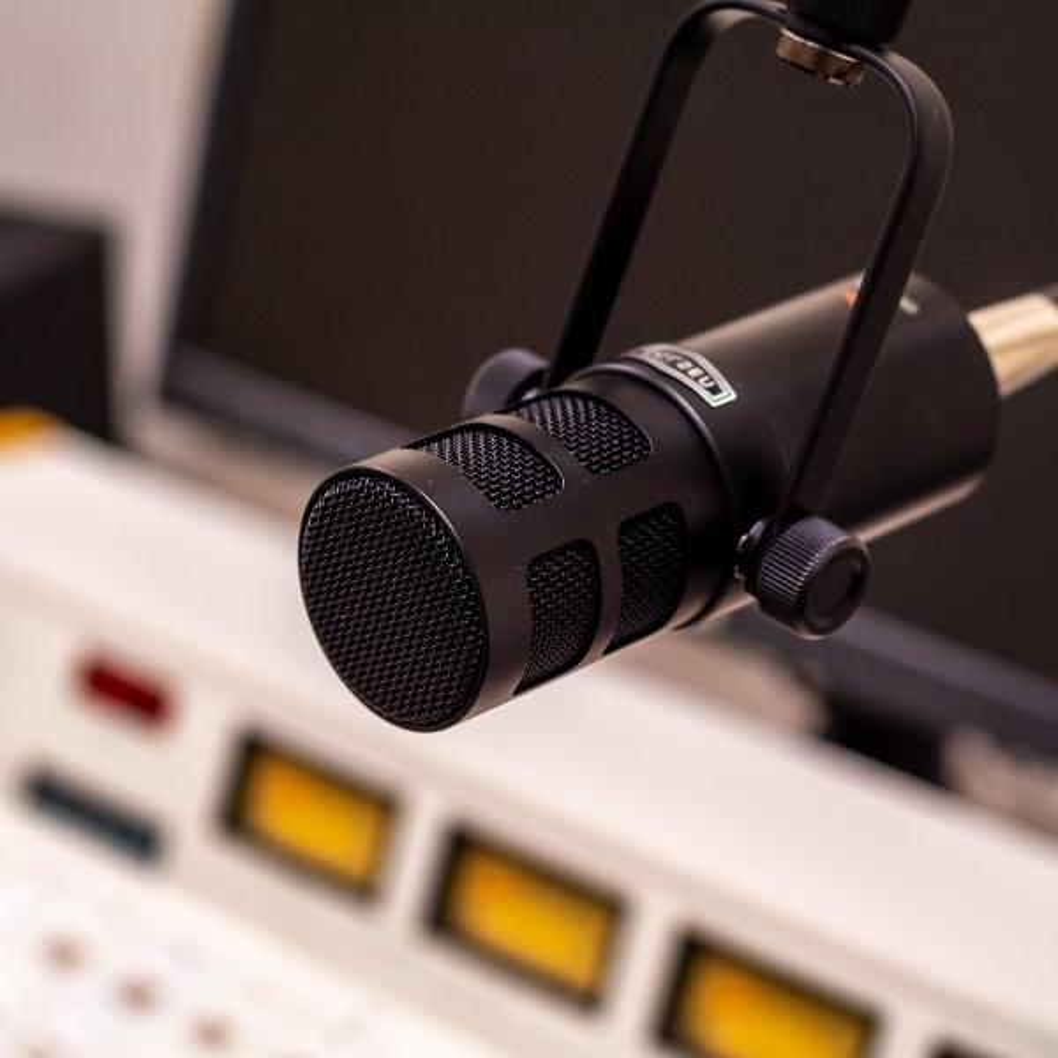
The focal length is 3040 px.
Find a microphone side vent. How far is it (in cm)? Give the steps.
Location: (561, 610)
Opposite edges: (543, 681), (579, 540)
Size in pixels = sqrt((579 - 543)^2 + (681 - 540)^2) = 146 px
Real size: about 2.8 cm
Depth = focal length * real size / size in pixels = 3040 * 2.8 / 146 = 58.3 cm
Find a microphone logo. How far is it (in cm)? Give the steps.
Location: (688, 372)
Opposite edges: (635, 350), (736, 397)
Size in pixels = sqrt((736 - 635)^2 + (397 - 350)^2) = 111 px
Real size: about 2.3 cm
Depth = focal length * real size / size in pixels = 3040 * 2.3 / 111 = 63.0 cm
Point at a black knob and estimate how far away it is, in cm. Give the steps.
Location: (812, 577)
Opposite edges: (778, 621), (845, 531)
Size in pixels = sqrt((845 - 778)^2 + (621 - 531)^2) = 112 px
Real size: about 2.2 cm
Depth = focal length * real size / size in pixels = 3040 * 2.2 / 112 = 59.7 cm
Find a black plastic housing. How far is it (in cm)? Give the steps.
Location: (683, 469)
Opposite edges: (312, 623), (984, 353)
Size in pixels = sqrt((984 - 312)^2 + (623 - 353)^2) = 724 px
Real size: about 14.8 cm
Depth = focal length * real size / size in pixels = 3040 * 14.8 / 724 = 62.1 cm
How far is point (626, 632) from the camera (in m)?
0.61
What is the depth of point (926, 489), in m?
0.67
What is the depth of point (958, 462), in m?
0.67
